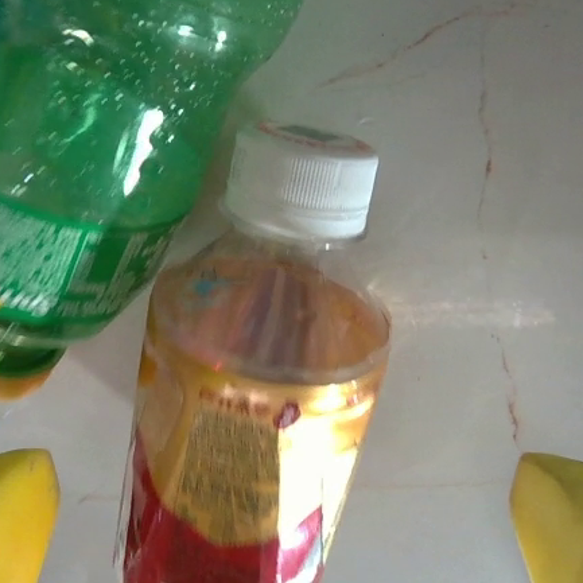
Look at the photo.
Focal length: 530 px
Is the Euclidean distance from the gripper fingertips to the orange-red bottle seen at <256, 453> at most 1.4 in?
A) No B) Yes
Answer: B
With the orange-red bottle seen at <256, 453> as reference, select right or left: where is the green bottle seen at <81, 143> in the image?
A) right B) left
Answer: B
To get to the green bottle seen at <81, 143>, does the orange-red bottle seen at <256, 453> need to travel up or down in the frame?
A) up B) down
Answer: A
